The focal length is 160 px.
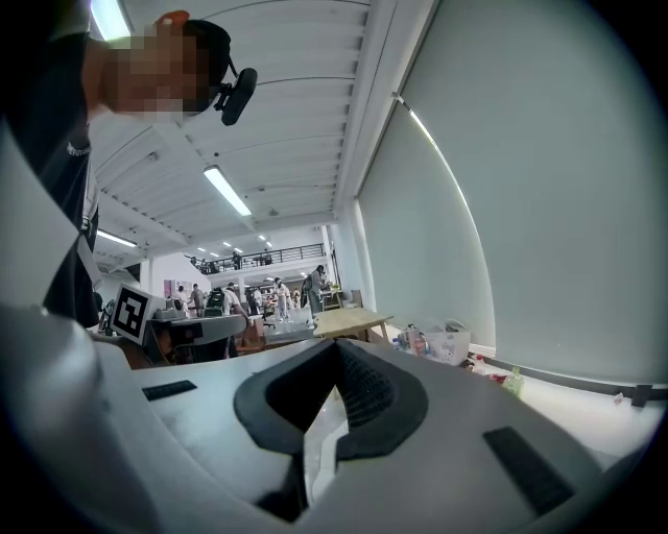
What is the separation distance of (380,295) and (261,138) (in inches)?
101.93

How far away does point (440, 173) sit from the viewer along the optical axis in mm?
861

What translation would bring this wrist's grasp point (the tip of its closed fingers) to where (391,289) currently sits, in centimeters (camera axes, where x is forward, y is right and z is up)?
(176.3, 72.5, -30.0)

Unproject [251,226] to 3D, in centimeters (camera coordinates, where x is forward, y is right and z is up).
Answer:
(326.4, -184.5, 76.1)

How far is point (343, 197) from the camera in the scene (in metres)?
2.754

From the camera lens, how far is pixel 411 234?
1345mm

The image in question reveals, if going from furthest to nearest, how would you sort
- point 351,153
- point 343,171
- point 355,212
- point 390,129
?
point 355,212
point 343,171
point 351,153
point 390,129

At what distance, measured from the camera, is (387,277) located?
1955 millimetres

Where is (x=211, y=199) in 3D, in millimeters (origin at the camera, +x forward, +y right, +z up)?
(2276, -2148, 1075)

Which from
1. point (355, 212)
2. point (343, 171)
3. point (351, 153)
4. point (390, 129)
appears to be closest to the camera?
point (390, 129)

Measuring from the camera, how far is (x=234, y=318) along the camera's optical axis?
0.179 m

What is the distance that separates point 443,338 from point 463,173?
1105 millimetres

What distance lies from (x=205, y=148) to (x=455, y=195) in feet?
8.256

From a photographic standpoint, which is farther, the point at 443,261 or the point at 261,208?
the point at 261,208

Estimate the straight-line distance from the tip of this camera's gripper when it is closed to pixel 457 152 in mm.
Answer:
1163

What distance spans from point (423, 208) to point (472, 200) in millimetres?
445

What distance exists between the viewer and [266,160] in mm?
1825

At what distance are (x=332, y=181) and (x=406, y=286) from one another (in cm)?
211.6

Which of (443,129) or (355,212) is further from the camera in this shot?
(355,212)

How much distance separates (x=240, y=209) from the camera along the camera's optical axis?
87.90 inches

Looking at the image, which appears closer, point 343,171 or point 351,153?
point 351,153

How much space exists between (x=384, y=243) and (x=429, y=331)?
44.12 inches

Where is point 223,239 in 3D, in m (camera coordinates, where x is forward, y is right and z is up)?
(3.373, -2.656, 0.521)

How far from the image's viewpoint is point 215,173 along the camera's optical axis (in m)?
1.410

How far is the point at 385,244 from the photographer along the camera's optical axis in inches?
73.88

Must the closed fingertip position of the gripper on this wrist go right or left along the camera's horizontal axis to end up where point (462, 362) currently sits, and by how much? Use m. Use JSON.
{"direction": "right", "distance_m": 0.874}

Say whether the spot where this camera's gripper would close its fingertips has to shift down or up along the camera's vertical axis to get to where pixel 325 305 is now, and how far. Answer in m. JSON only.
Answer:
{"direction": "down", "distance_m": 1.004}
